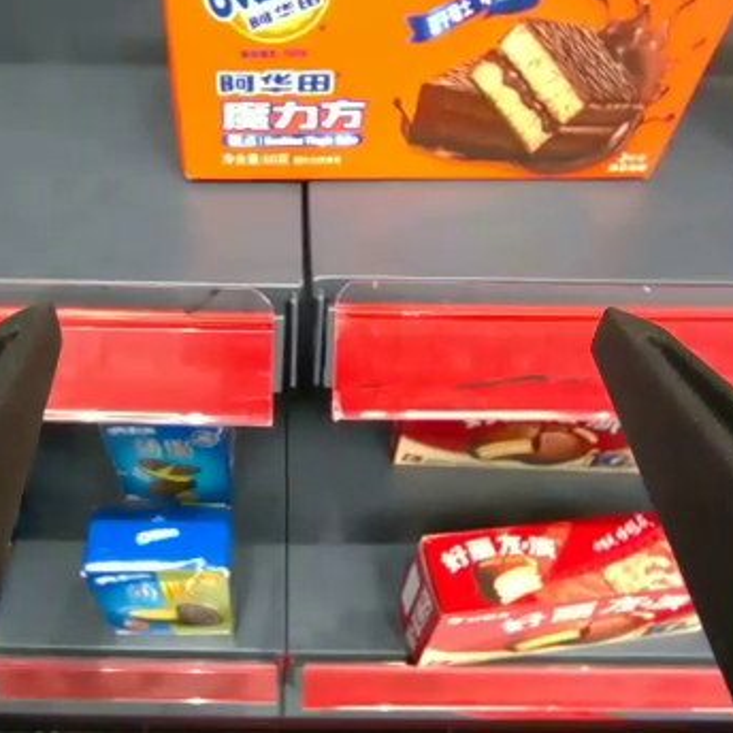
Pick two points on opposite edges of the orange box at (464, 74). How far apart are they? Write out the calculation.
True size ≈ 17.9 cm
Edge pixels: (171, 74), (702, 74)
Apparent size = 702 - 171 = 531 px
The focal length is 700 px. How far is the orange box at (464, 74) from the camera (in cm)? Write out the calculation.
Depth = focal length · true size / apparent size = 700 · 17.9 / 531 = 23.6 cm
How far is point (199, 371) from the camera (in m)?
0.237
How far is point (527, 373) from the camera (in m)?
0.236
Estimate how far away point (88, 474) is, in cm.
63.4
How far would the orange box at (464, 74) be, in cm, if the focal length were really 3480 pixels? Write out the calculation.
Depth = focal length · true size / apparent size = 3480 · 17.9 / 531 = 117.3 cm
